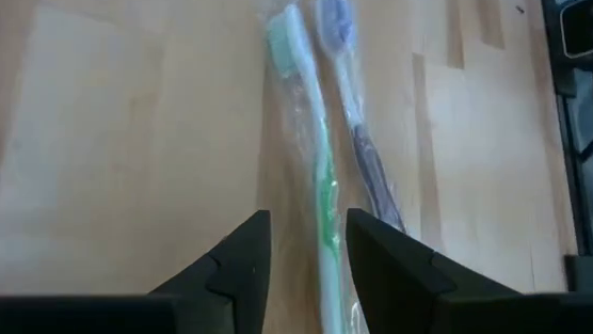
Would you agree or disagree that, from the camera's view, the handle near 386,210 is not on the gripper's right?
disagree
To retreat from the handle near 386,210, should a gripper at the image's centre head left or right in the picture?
left
